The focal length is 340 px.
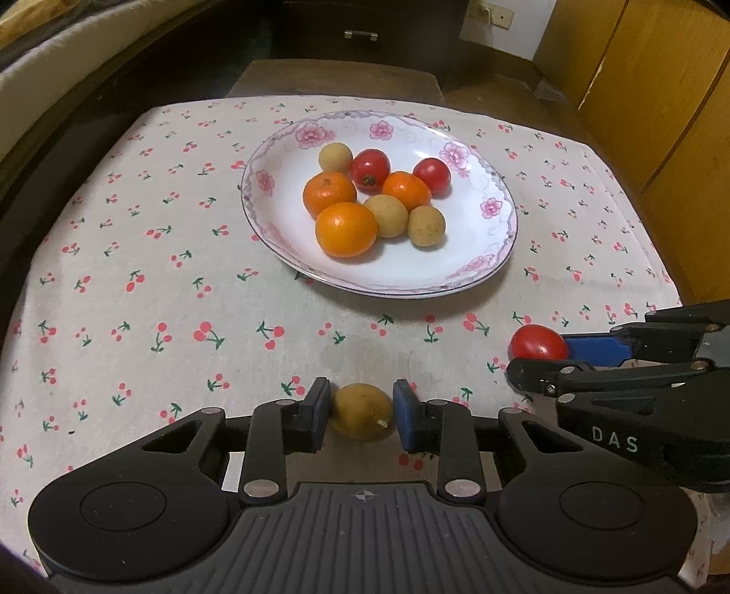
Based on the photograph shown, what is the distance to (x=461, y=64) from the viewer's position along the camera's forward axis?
109.2 cm

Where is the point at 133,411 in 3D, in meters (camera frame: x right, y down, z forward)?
(-0.127, 0.056, 0.150)

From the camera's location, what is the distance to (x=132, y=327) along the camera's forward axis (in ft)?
0.565

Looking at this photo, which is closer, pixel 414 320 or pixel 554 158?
pixel 414 320

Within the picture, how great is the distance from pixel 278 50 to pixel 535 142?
2.751 ft

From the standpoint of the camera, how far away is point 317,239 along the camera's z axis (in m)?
0.196

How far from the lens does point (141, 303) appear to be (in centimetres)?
18.0

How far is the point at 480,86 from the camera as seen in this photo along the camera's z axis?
3.309ft

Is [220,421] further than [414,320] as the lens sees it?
No

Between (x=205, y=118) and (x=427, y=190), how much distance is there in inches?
9.79

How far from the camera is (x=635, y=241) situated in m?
0.274

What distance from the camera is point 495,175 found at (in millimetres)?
234

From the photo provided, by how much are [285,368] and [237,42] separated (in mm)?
792

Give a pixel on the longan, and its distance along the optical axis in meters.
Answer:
(359, 412), 0.143 meters

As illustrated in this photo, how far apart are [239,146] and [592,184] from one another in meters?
0.380

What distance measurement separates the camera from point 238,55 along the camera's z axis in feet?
1.947

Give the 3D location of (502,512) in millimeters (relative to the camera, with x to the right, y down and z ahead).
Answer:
(25, 37, 51)
